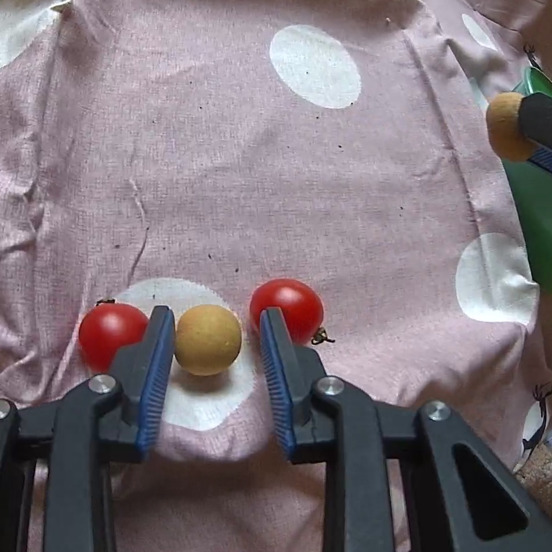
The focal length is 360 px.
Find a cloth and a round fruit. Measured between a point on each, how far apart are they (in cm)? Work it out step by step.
Cloth: pixel (199, 94), depth ≈ 17.5 cm
Round fruit: pixel (208, 340), depth ≈ 11.4 cm
Difference in the image plane ≈ 10.7 cm
Depth difference = 17.5 − 11.4 = 6.1 cm
Straight-line distance = √(difference in the image plane² + depth difference²) = √(10.7² + 6.1²) = 12.3 cm
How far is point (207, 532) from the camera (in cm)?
10.9
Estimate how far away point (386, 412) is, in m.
0.07
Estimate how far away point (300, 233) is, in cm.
16.8
